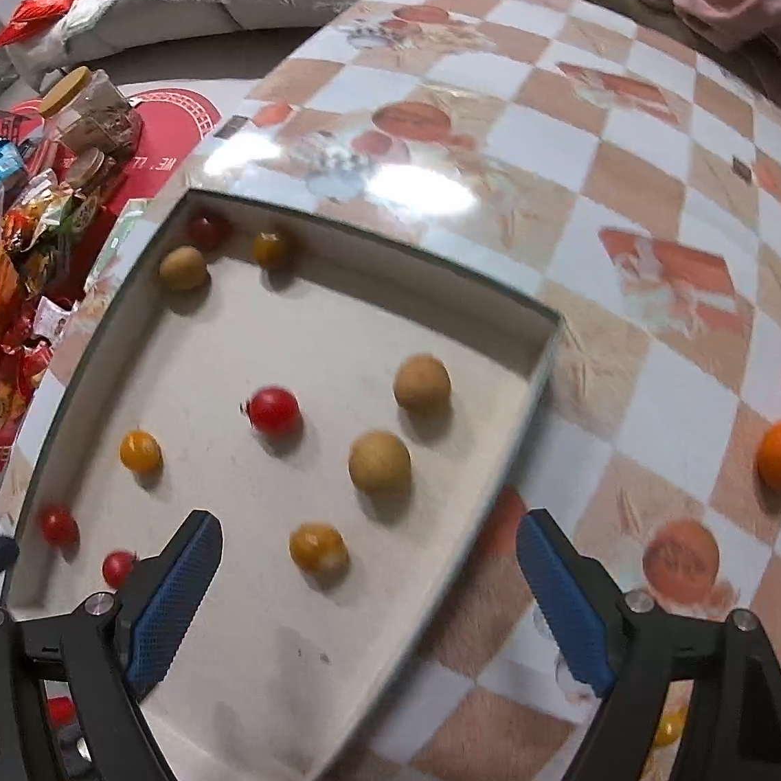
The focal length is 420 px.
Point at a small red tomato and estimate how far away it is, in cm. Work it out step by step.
Position in the image: (273, 410)
Edge pixels: (255, 393), (291, 429)
Size in pixels = √((291 - 255)² + (429 - 393)²) = 51 px
True size ≈ 2.3 cm
Distance = focal length · true size / size in pixels = 420 · 2.3 / 51 = 18.9 cm
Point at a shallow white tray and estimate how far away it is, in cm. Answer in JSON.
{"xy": [280, 668], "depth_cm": 17.0}
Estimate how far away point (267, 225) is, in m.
0.21
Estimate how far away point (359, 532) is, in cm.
17.9
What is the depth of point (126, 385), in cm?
21.6
